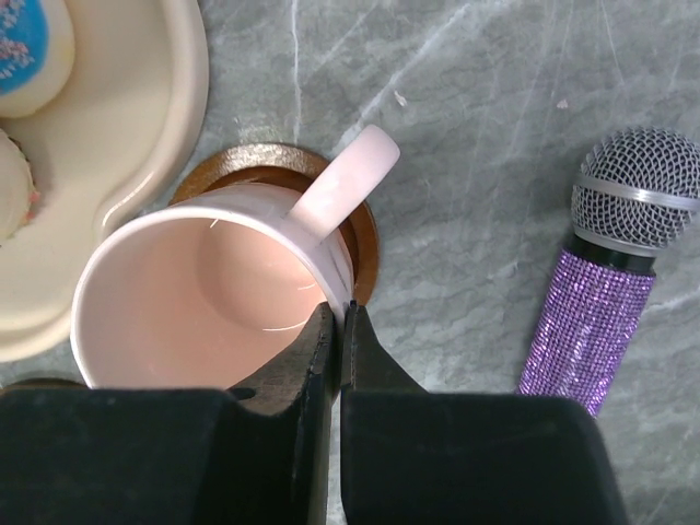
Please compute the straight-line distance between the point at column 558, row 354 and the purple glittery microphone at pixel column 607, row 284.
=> Roughly 4 centimetres.
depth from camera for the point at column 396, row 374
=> It's roughly 9 centimetres from the lens.
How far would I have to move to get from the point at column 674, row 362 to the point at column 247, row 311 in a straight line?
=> ~24 centimetres
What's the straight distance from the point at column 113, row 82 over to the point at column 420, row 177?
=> Best guess: 15 centimetres.
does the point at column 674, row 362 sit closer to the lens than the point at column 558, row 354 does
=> No
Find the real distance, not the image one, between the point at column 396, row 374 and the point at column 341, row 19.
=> The distance is about 17 centimetres.
